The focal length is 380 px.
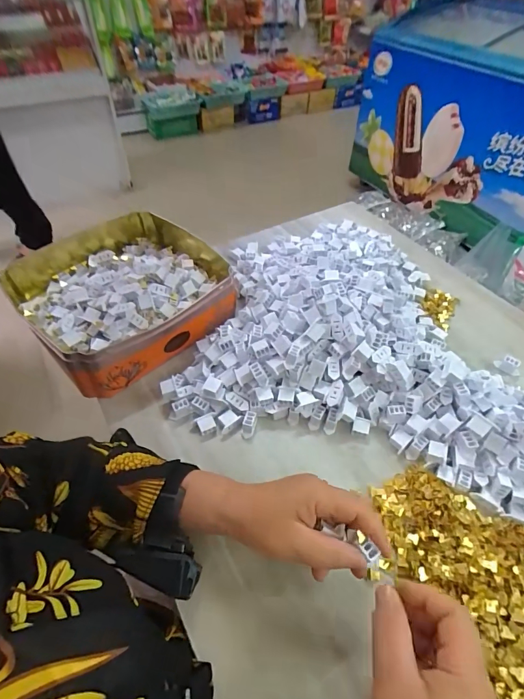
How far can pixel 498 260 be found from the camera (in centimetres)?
150.1

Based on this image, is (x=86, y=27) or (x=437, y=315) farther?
(x=86, y=27)

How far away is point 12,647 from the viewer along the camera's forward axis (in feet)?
0.664

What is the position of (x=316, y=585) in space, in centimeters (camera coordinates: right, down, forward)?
(4.9, 21.1, 34.2)

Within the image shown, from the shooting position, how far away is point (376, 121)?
1907mm

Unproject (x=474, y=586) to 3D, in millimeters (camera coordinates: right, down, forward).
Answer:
(182, 203, 327)

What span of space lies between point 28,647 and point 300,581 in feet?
0.711

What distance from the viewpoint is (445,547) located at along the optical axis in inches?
13.75

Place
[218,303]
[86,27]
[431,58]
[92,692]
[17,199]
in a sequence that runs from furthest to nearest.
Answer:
[86,27] → [431,58] → [17,199] → [218,303] → [92,692]

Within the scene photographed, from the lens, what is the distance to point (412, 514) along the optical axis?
382 millimetres

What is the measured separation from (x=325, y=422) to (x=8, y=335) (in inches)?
53.83

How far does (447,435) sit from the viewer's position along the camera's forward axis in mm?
410

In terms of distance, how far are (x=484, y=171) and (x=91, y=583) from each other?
1.882 metres

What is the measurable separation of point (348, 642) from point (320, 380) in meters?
0.243

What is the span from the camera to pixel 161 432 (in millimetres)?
435

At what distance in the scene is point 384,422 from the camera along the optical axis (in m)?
0.440

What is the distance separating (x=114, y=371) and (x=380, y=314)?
1.083 ft

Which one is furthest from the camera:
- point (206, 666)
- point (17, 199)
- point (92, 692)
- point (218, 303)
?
point (17, 199)

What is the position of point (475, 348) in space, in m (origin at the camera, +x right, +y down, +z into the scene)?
(0.311, -0.001, 0.550)

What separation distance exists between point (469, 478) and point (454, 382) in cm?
10.1

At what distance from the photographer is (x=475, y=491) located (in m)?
0.395

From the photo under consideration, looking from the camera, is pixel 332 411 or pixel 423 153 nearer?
pixel 332 411

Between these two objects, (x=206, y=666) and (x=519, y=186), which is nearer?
(x=206, y=666)
